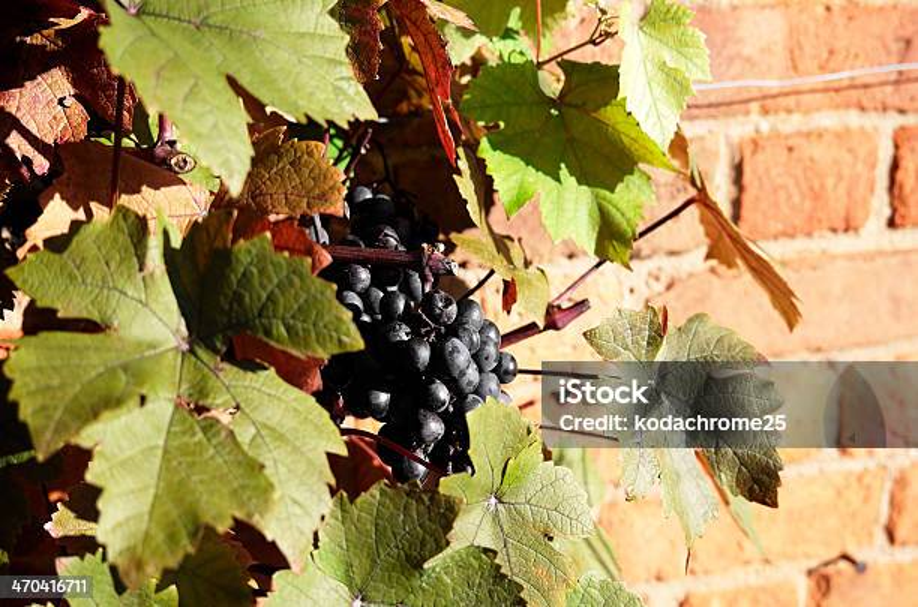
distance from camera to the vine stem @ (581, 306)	93.2 cm
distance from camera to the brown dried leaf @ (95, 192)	78.2 cm
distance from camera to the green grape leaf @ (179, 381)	69.4 cm
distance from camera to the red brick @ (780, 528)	120.7 cm
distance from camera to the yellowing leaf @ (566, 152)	89.4 cm
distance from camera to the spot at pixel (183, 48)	67.8 cm
